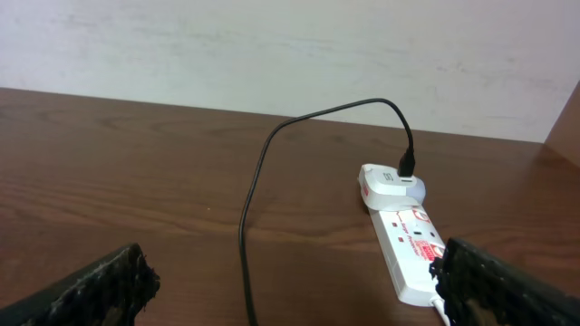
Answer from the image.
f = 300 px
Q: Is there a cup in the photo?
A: No, there isn't.
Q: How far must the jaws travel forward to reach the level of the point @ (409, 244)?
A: 16.6cm.
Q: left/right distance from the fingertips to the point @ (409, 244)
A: Right by 12.3cm.
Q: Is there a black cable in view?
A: Yes, there is.
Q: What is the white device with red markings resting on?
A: The brown wood-grain surface.
